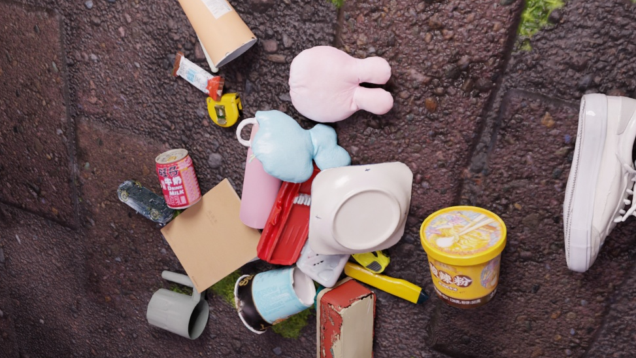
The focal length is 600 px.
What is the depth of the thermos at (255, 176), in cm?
99.7
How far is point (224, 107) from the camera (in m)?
0.99
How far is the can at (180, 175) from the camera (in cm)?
108.9
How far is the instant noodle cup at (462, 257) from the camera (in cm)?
89.1
